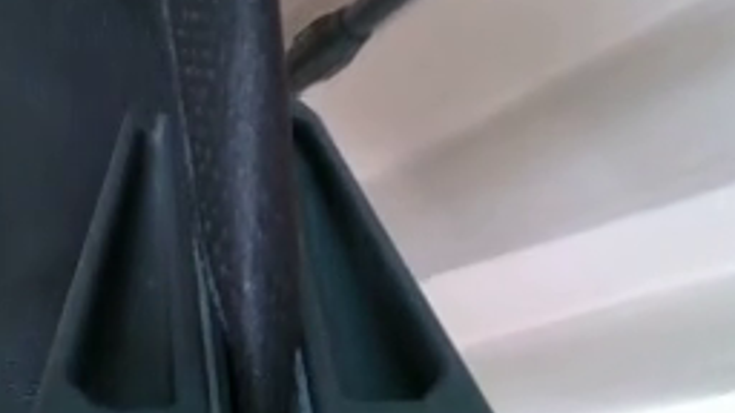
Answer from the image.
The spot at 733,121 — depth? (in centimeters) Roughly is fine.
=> Approximately 71 centimeters.
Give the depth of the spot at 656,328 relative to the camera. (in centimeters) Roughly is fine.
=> Approximately 85 centimeters.
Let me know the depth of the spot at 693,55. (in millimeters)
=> Approximately 726 millimeters.
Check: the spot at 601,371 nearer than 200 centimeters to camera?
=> Yes.
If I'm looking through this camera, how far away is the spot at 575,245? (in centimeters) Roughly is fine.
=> Approximately 85 centimeters.
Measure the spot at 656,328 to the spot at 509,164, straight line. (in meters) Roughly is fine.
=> Approximately 0.18 meters.
